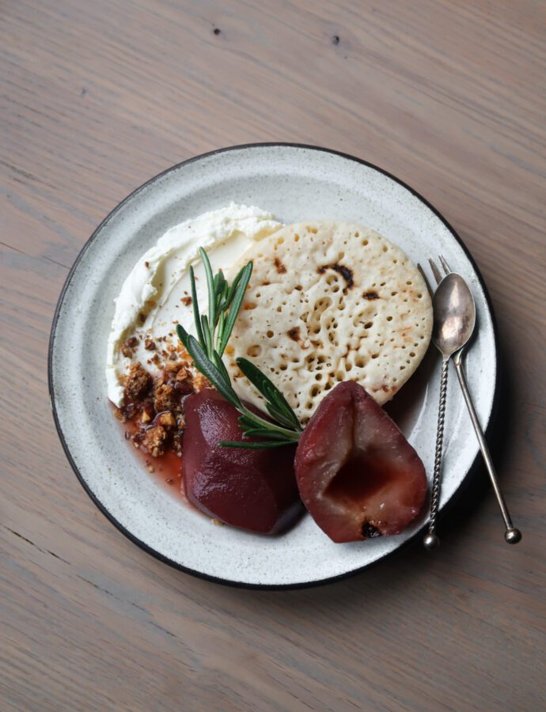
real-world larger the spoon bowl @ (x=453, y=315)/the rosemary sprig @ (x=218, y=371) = the rosemary sprig
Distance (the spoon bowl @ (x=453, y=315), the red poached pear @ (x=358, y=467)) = 91 millimetres
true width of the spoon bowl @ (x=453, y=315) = 21 millimetres
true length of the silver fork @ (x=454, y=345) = 147 millimetres
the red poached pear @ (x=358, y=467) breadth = 57 millimetres
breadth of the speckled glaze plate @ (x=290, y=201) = 225 millimetres
